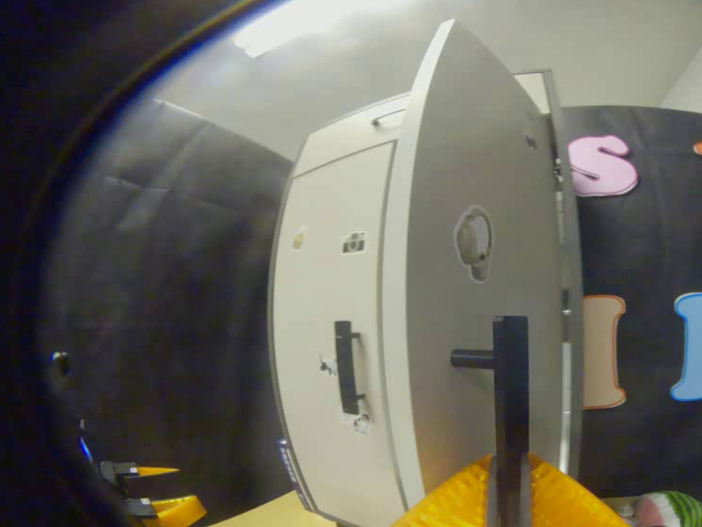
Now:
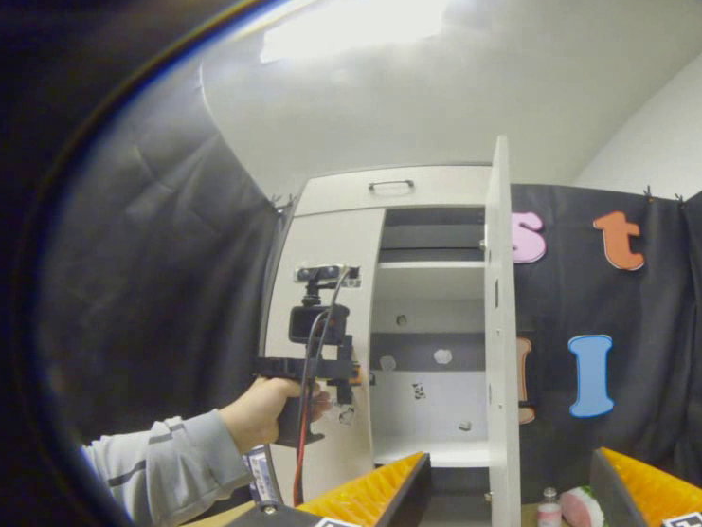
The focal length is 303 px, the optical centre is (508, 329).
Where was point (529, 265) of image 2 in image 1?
[617, 199]
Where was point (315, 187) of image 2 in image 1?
[314, 140]
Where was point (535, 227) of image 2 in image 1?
[620, 153]
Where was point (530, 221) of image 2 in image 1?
[611, 145]
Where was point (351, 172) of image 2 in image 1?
[354, 115]
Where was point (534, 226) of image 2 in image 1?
[619, 150]
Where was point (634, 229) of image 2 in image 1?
out of view
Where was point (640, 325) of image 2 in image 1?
out of view
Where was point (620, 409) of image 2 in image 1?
out of view
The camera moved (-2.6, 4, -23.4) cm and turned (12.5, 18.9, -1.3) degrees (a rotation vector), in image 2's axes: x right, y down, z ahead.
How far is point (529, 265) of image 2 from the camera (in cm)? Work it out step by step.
Same point in image 1: (617, 199)
Lens distortion: too large to triangulate
Depth by eye ≈ 103.2 cm
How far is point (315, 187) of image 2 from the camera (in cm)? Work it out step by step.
Same point in image 1: (314, 140)
Lens distortion: too large to triangulate
Depth by eye ≈ 58.6 cm
